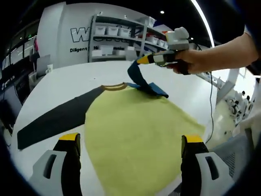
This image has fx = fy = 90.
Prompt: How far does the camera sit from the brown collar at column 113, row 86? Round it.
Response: 41 centimeters.

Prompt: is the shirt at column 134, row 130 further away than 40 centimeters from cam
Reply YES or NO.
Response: NO.

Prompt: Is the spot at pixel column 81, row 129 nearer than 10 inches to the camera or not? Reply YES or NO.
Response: YES.

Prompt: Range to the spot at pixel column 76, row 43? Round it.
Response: 172 centimeters.

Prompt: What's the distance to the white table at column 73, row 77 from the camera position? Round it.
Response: 47 centimeters.

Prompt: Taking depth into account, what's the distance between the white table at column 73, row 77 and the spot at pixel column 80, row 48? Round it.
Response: 222 centimeters.

